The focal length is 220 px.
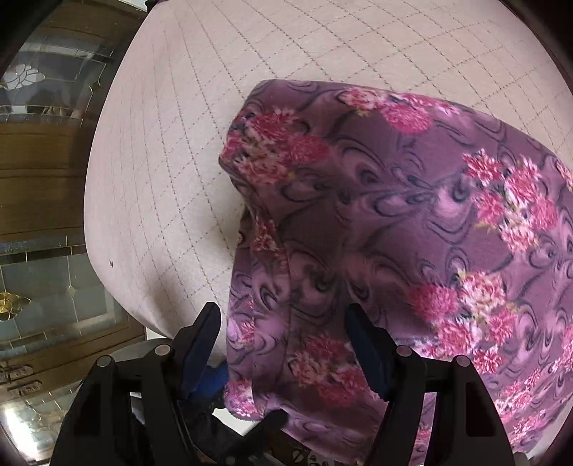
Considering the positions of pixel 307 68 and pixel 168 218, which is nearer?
pixel 307 68

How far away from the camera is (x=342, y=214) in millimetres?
127

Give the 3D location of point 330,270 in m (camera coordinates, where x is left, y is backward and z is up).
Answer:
(-0.029, -0.133, -0.016)

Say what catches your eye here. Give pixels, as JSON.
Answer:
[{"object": "glass-fronted cabinet", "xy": [43, 179]}]

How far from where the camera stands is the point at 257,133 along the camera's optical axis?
138mm

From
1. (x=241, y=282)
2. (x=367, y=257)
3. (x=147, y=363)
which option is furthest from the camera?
(x=241, y=282)

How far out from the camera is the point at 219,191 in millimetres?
158

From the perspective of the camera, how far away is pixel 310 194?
13.4 centimetres

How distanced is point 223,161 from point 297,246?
0.278 feet

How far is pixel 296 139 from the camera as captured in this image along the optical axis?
0.131 metres

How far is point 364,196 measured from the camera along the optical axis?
122 mm

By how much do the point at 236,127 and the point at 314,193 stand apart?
0.077m

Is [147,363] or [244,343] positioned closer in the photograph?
[147,363]

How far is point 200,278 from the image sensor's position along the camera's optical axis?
172 mm

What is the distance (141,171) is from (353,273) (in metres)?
0.248

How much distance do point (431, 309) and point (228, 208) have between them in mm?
156

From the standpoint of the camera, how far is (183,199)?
17.6 cm

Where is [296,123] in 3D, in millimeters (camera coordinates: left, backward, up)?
(-9, -129, 81)
